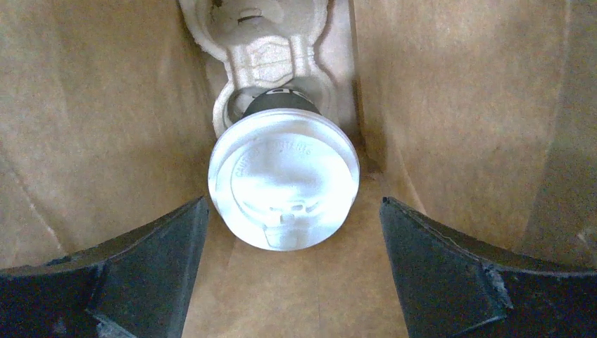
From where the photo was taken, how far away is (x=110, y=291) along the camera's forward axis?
0.236 ft

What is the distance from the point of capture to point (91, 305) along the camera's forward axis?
2.56 inches

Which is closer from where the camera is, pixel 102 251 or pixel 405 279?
pixel 102 251

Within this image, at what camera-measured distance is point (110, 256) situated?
0.254 feet

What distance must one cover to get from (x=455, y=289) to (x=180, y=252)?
92mm

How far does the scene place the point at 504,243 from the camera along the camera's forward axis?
0.112 m

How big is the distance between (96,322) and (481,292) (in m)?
0.087

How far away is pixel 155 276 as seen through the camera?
0.094 metres

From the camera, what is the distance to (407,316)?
11.5cm

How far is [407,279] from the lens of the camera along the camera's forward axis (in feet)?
0.377

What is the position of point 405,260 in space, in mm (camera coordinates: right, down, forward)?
(42, 35, 116)

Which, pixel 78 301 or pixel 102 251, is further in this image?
pixel 102 251

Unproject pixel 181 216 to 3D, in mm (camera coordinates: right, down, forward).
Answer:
(-44, 18, 117)

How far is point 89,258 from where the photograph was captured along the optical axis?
75mm

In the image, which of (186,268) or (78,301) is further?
(186,268)
